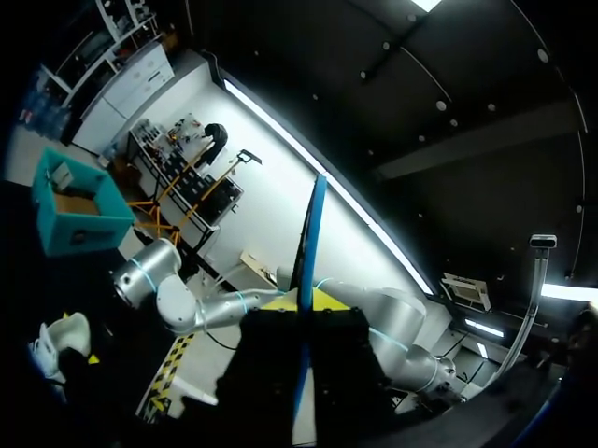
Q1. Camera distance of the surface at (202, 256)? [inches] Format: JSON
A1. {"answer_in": 111.6}

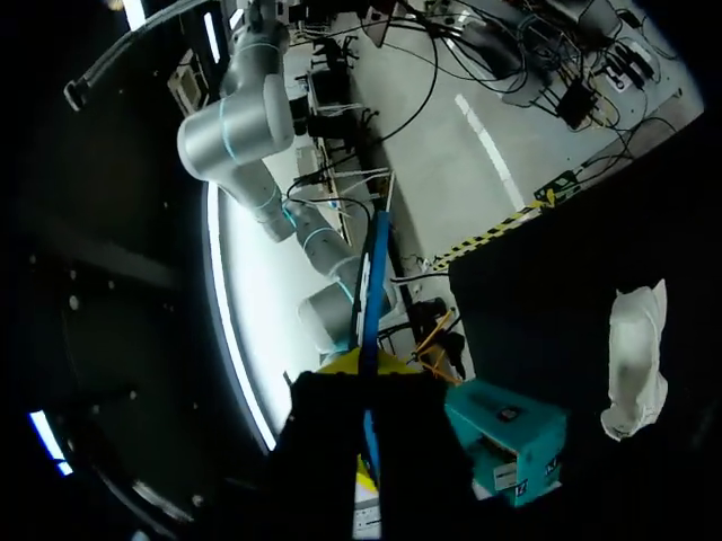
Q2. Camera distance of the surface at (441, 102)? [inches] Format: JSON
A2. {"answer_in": 58.2}

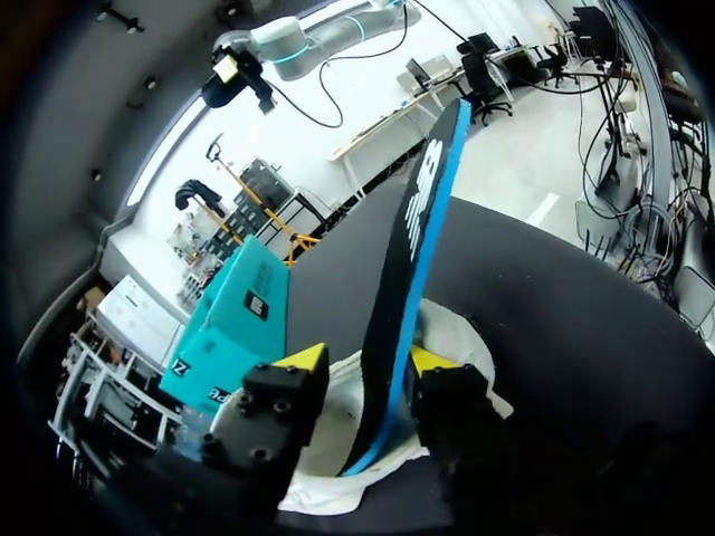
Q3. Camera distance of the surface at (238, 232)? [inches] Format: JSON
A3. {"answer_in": 98.2}

